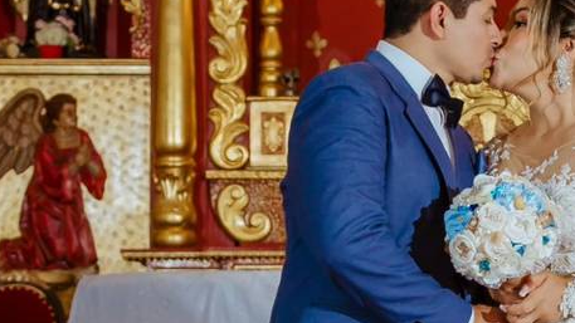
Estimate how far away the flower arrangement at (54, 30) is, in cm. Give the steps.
Edge pixels: (34, 39), (80, 39)
Real size ≈ 25.1 cm
Size in the image = 80 - 34 = 46 px
Focal length ≈ 1390 px
Depth = focal length · real size / size in the image = 1390 · 25.1 / 46 = 758.5 cm
